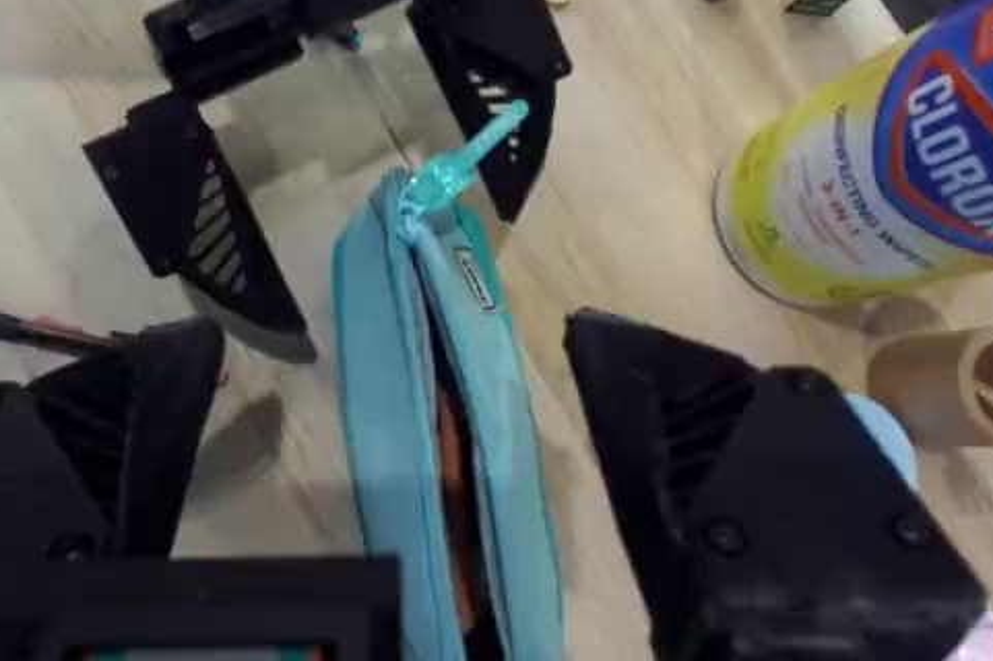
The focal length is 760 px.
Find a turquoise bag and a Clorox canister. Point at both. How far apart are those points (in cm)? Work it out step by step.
Turquoise bag: at (430, 403), depth ≈ 28.0 cm
Clorox canister: at (897, 145), depth ≈ 29.4 cm
Offset across the image ≈ 20.7 cm
Depth offset = 29.4 − 28.0 = 1.4 cm
Distance = √(offset across the image² + depth offset²) = √(20.7² + 1.4²) = 20.7 cm
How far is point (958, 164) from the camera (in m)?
0.272
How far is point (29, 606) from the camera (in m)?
0.097
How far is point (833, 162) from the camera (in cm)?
32.7
